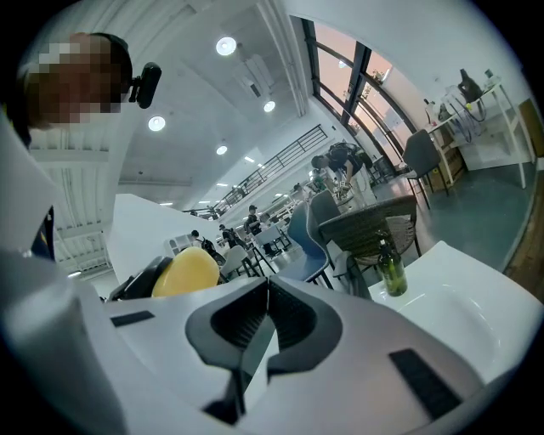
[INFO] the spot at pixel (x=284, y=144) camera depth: 548.1 cm
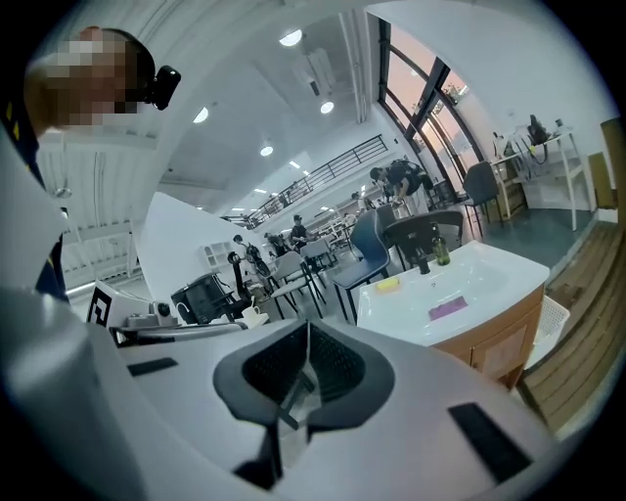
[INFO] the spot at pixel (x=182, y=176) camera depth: 386.4 cm
